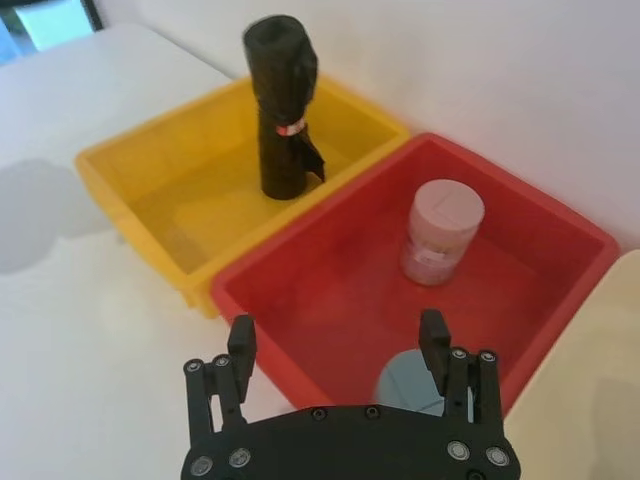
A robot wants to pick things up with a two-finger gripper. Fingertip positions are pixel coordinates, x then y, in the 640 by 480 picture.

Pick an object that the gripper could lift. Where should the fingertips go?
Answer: [[396, 213], [484, 246]]

